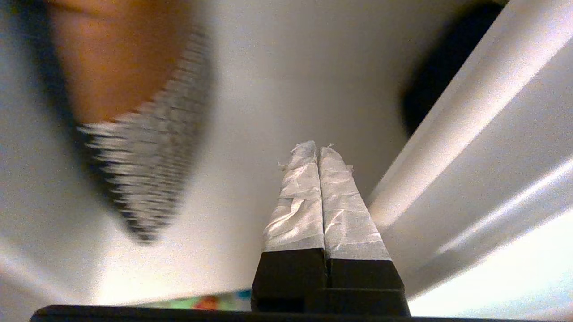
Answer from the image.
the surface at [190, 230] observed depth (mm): 448
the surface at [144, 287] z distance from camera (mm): 389
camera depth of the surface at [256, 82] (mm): 721
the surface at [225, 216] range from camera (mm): 473
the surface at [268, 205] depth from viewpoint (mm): 500
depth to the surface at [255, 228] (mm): 468
